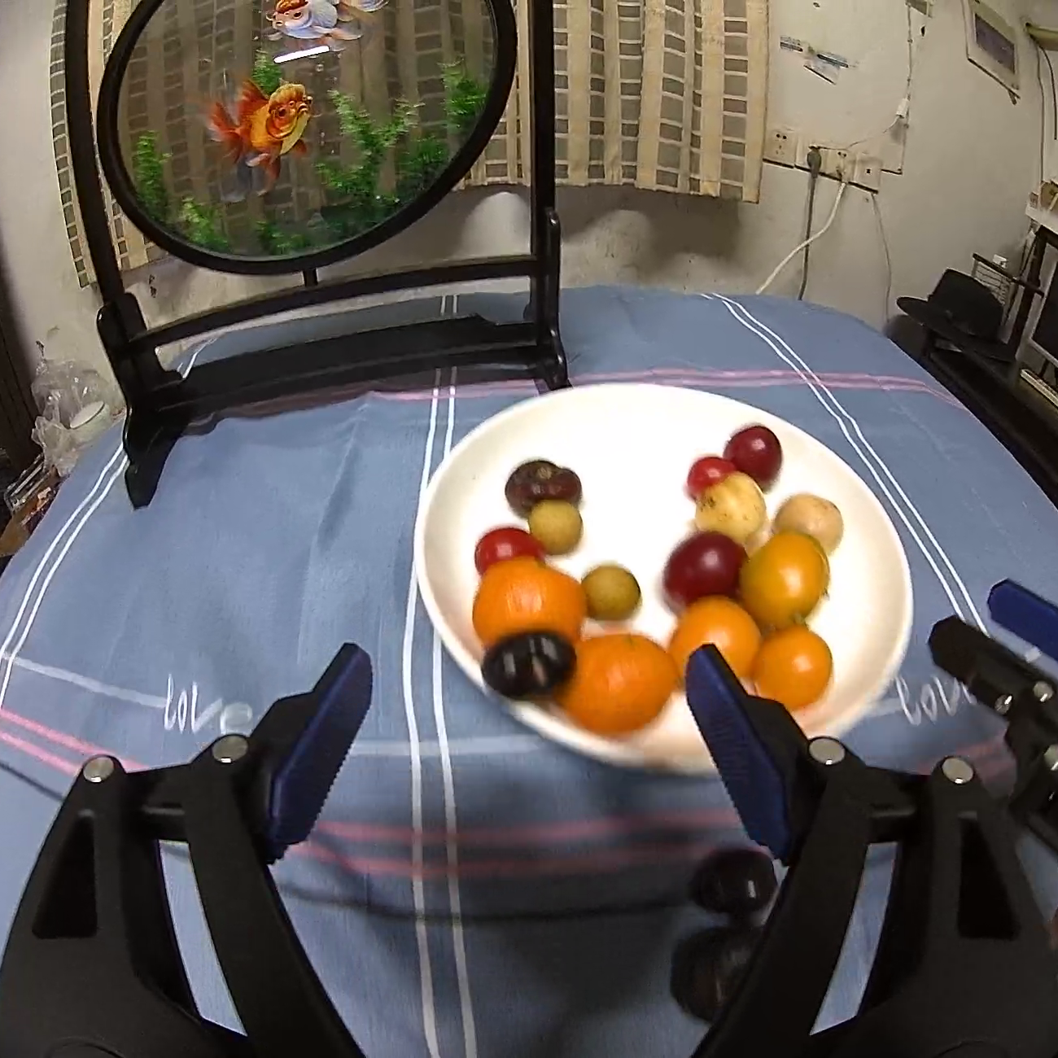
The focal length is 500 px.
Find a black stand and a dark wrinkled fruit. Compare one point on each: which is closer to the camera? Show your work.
Black stand: pixel (167, 402), depth ≈ 33.5 cm
Dark wrinkled fruit: pixel (528, 662), depth ≈ 15.5 cm
Compare the depths: 15.5 < 33.5
Closer to the camera: dark wrinkled fruit
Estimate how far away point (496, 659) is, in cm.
15.6
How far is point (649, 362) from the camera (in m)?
0.394
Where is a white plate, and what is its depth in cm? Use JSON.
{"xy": [632, 442], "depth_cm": 31.1}
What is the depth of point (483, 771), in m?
0.178
